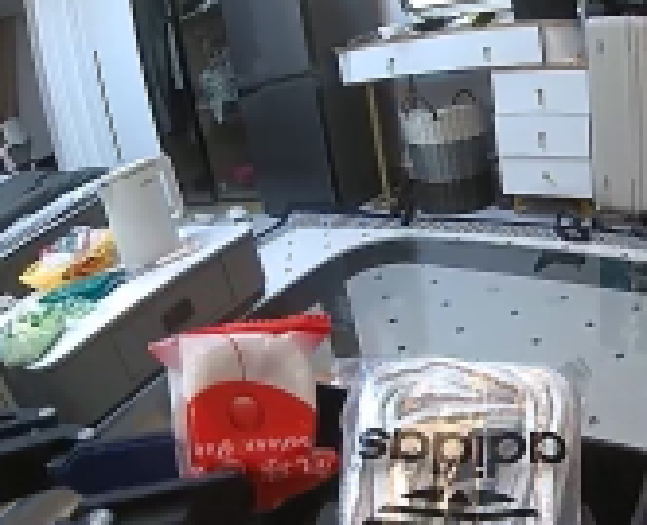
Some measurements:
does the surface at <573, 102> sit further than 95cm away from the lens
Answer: yes
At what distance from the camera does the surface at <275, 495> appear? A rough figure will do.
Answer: I'd say 15cm.
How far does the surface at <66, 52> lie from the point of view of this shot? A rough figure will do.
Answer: 315cm from the camera.
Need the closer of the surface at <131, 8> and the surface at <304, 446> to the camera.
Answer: It looks like the surface at <304, 446> is nearer.
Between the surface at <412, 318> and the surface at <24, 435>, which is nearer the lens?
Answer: The surface at <24, 435> is the nearer one.
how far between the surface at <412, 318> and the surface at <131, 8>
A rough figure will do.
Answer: About 311cm.
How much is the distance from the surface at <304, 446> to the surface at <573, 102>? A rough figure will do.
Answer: I get 179cm.
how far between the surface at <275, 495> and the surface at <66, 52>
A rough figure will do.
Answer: roughly 381cm
